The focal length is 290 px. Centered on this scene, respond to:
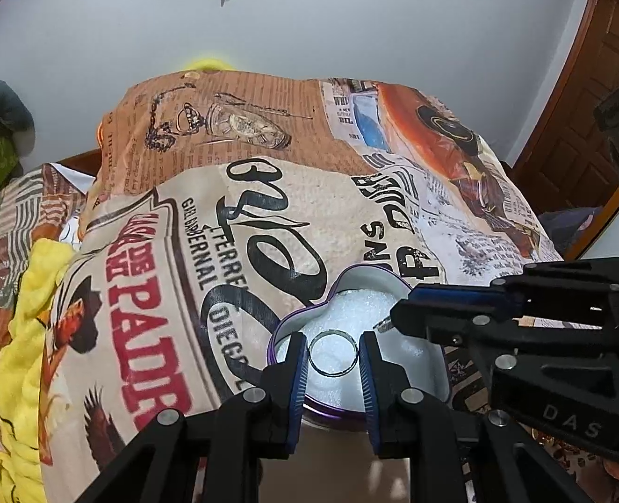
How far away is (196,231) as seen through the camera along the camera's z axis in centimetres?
20.1

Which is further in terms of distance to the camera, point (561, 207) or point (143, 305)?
point (561, 207)

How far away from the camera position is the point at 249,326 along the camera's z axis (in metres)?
0.170

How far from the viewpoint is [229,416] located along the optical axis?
2.67 inches

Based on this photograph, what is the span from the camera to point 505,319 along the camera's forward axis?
0.295 feet

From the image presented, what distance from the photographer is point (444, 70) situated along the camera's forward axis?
46.25 inches

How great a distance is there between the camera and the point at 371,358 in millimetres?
95

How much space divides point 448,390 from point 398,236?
0.449ft

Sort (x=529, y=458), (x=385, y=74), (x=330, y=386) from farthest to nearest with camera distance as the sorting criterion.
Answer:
(x=385, y=74) > (x=330, y=386) > (x=529, y=458)

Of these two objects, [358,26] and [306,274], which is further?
[358,26]

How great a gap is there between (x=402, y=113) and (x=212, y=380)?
1.953 ft

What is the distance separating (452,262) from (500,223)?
0.675 ft

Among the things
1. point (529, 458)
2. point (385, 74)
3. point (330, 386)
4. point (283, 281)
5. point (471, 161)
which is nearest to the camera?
point (529, 458)

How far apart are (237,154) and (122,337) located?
0.228 m

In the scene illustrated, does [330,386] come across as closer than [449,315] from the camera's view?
No

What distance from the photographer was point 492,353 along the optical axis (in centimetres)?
7.8

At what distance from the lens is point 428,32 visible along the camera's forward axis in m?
0.998

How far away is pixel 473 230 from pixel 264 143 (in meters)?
0.293

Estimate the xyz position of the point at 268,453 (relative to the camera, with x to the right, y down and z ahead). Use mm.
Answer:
(-13, 55, 64)

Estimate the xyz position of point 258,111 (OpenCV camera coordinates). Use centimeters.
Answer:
(-9.1, -24.2, 45.2)

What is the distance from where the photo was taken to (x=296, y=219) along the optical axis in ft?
0.793

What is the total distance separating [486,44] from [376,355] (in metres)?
1.786

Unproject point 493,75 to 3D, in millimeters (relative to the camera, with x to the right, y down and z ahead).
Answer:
(1053, -1081, 1209)
